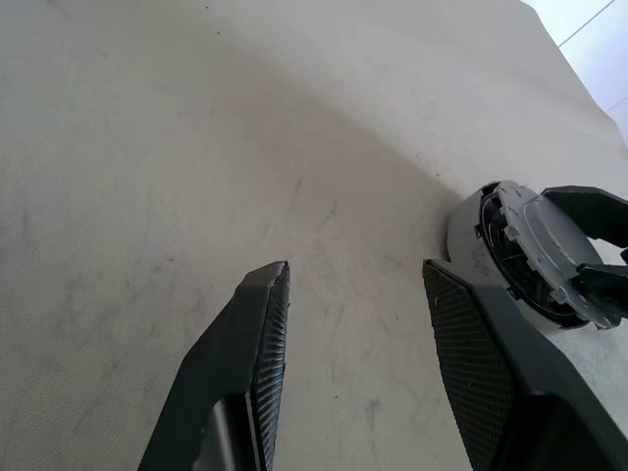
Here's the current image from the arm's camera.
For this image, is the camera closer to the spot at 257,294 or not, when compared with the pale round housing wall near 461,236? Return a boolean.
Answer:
True
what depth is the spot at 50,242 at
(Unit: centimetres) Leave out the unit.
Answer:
12.7
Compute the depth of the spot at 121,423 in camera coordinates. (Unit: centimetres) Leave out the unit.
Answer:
11.2
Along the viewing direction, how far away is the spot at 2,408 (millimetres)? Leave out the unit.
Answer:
101
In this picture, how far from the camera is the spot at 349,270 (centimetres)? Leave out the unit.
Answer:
18.8
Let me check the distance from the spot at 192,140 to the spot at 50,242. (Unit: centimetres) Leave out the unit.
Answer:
7.7
